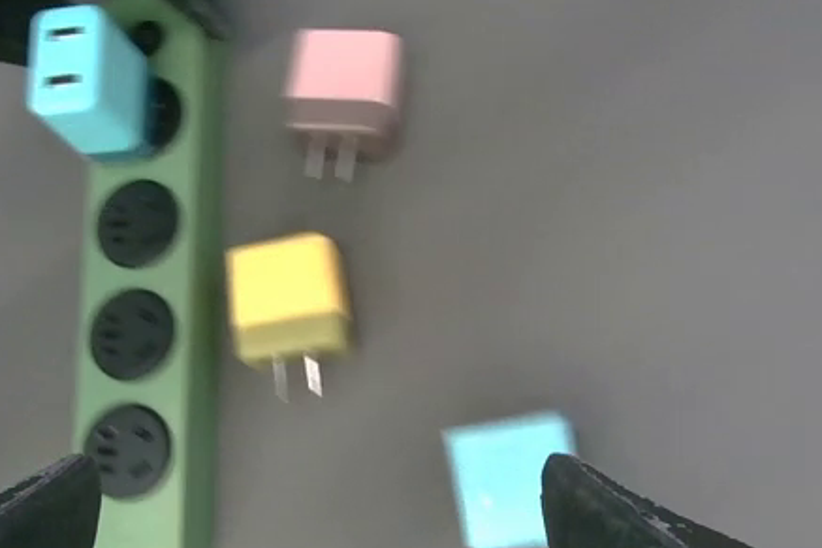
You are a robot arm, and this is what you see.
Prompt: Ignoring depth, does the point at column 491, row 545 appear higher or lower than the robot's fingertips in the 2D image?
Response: Lower.

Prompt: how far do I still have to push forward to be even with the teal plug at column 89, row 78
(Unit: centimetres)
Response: 16.3 cm.

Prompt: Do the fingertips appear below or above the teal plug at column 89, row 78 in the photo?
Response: Below.

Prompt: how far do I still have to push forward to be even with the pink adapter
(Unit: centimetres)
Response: 19.5 cm.

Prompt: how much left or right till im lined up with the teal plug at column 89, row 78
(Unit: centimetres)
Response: Left by 8.3 cm.

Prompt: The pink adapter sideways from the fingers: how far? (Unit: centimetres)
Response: Right by 0.7 cm.

